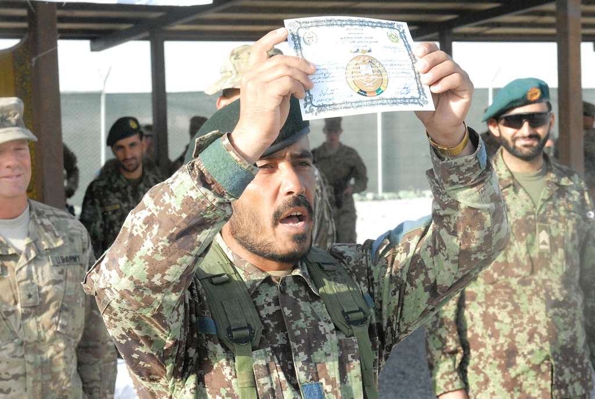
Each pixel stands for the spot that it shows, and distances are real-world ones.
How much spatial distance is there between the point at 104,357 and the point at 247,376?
1.94 meters

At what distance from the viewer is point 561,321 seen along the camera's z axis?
381 cm

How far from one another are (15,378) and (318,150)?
18.2 ft

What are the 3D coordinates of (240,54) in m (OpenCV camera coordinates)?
(-0.35, -0.88, 4.76)

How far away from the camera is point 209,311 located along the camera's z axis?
1755 mm

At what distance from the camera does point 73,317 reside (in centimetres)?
331

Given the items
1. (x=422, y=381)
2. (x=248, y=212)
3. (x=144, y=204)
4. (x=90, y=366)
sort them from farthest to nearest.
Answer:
1. (x=422, y=381)
2. (x=90, y=366)
3. (x=248, y=212)
4. (x=144, y=204)

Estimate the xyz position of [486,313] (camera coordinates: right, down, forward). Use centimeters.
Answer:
(92, 55, 381)

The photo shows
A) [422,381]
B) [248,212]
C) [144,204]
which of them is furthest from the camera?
[422,381]

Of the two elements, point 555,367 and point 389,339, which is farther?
point 555,367

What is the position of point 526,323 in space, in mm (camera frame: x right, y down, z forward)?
(1105, 601, 3789)

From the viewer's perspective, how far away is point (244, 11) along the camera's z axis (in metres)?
6.67

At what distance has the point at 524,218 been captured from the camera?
3.89 m

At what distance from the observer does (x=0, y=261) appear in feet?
10.5

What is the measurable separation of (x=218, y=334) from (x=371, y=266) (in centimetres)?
50

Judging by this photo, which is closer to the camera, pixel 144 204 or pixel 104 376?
pixel 144 204

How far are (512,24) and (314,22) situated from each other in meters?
6.67

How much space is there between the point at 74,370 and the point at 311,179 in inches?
74.0

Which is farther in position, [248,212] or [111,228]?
[111,228]

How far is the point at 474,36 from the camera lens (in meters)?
8.43

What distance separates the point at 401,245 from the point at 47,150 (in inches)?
118

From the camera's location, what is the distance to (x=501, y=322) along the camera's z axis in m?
3.79

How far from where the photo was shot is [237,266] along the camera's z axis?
1.93m
